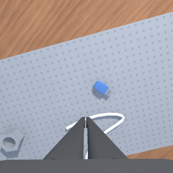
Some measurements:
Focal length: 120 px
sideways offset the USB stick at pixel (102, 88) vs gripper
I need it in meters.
right by 0.032 m

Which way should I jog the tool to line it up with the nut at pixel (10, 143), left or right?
left

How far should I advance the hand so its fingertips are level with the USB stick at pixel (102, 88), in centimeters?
8.5 cm

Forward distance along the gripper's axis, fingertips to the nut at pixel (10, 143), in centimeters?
8.8 cm

